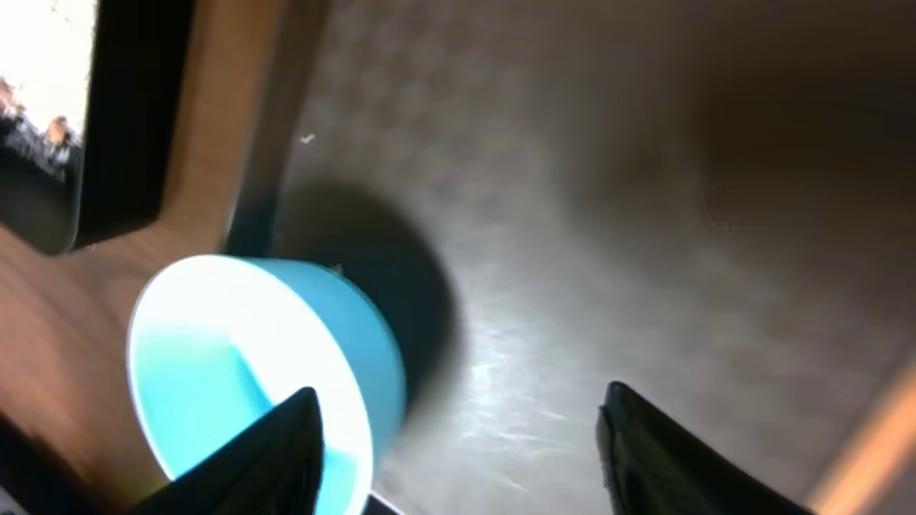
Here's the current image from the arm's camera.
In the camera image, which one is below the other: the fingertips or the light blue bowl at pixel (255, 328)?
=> the fingertips
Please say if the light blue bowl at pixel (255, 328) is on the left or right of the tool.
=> left
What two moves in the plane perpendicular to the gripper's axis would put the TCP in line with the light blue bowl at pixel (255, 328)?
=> 9.2 cm to the left, 4.9 cm down
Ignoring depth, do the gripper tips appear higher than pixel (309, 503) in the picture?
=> yes
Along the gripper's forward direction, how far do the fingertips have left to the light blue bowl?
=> 10.9 cm
